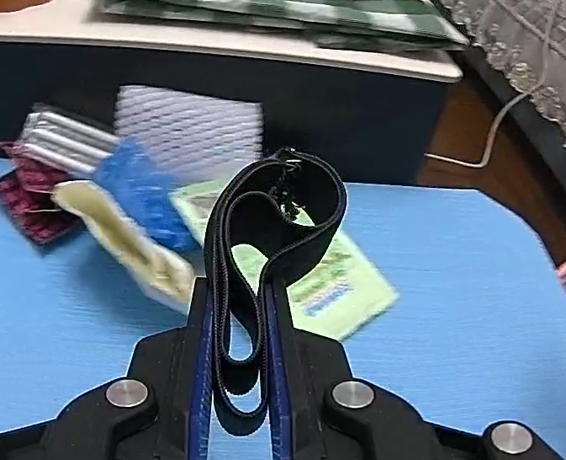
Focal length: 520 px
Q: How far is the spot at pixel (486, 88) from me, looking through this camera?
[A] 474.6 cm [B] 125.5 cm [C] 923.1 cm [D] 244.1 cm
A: [B]
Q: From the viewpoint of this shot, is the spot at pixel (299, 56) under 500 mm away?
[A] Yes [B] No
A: [A]
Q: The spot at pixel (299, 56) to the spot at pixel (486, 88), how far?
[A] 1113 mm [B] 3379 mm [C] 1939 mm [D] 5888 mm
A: [A]
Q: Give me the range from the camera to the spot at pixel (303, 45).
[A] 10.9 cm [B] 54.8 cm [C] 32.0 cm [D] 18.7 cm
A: [C]
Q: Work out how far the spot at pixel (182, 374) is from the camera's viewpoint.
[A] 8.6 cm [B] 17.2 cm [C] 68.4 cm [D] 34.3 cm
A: [A]
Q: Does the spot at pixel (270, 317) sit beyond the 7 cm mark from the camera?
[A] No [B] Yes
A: [B]
